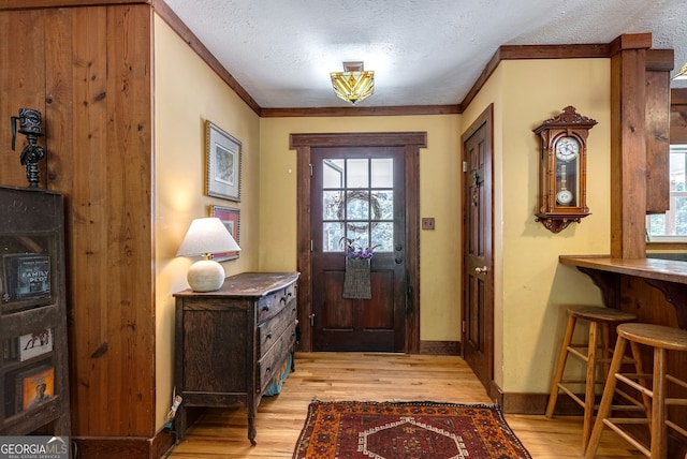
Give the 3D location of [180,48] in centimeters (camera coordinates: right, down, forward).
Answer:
(-94, -104, 207)

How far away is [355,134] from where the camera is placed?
3.47 metres

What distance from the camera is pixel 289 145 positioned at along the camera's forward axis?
3.54m

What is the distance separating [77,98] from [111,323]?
3.76 feet

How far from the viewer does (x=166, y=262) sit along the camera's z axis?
6.40 ft

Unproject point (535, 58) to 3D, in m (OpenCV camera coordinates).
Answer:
(1.25, -1.12, 2.35)

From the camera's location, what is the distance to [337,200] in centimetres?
352

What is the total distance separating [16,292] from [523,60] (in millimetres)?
3010

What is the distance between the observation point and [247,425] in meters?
2.23

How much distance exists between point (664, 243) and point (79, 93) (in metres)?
4.25

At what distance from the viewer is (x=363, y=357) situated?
11.0 ft

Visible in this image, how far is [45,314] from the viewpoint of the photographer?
1595 millimetres

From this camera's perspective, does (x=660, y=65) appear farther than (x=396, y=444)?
Yes

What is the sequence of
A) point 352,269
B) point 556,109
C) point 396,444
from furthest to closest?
point 352,269
point 556,109
point 396,444

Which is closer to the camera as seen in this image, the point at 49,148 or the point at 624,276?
the point at 49,148

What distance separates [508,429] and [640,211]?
1.58 m

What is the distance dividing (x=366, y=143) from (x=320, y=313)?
5.65 feet

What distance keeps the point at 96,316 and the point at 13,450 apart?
0.60 m

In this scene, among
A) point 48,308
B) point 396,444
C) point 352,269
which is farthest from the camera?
point 352,269

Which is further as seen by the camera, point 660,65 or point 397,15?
point 660,65

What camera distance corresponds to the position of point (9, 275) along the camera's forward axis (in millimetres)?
1466

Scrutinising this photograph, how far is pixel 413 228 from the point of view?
3.45 metres

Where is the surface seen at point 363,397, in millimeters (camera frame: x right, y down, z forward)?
(140, 1187, 2539)
